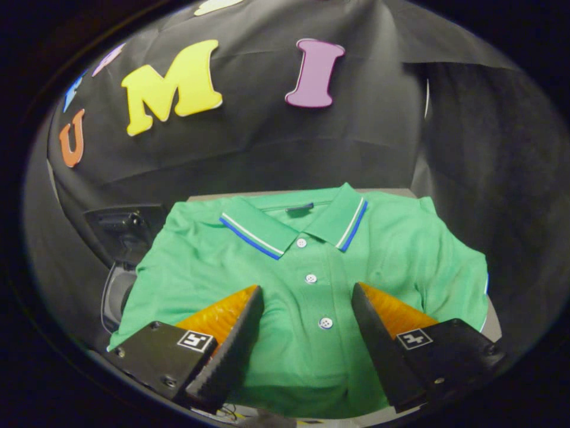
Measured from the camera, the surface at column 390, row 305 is 94mm away.
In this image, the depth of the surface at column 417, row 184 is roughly 498mm.
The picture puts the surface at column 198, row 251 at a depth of 177mm.
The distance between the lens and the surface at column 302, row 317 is 114mm.
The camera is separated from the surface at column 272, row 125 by 498mm.
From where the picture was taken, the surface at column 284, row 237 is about 172mm away.
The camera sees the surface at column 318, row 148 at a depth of 553mm.
